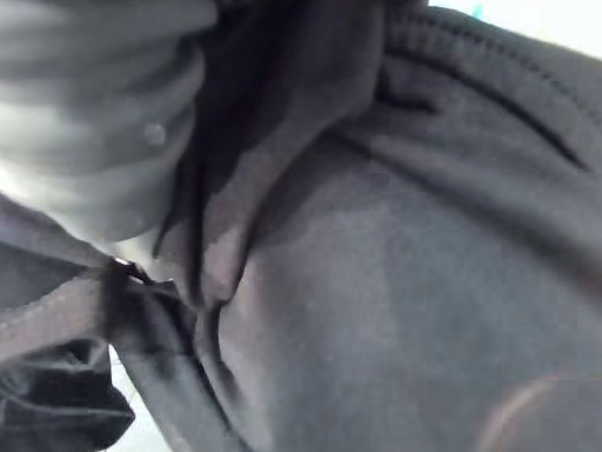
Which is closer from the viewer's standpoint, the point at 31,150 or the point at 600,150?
the point at 31,150

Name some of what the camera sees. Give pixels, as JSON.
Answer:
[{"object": "dark cloth", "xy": [394, 283]}]

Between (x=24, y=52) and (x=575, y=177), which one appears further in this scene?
(x=575, y=177)

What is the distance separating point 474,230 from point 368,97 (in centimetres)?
3.7

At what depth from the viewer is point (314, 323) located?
8.8 cm

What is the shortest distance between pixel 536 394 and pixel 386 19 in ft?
0.270

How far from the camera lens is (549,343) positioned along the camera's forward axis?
3.31 inches

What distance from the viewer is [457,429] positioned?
3.15 inches

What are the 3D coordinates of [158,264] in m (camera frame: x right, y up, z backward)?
(-0.032, -0.009, -0.081)

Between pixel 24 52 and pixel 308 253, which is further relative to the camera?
pixel 308 253

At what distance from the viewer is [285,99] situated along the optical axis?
79mm

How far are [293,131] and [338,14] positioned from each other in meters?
0.023

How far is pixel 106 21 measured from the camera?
0.050 meters

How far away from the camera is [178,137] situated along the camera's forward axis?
0.075 meters

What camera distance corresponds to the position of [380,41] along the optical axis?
0.079m

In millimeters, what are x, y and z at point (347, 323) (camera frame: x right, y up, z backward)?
(10, -22, -88)

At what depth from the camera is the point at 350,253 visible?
0.288 feet
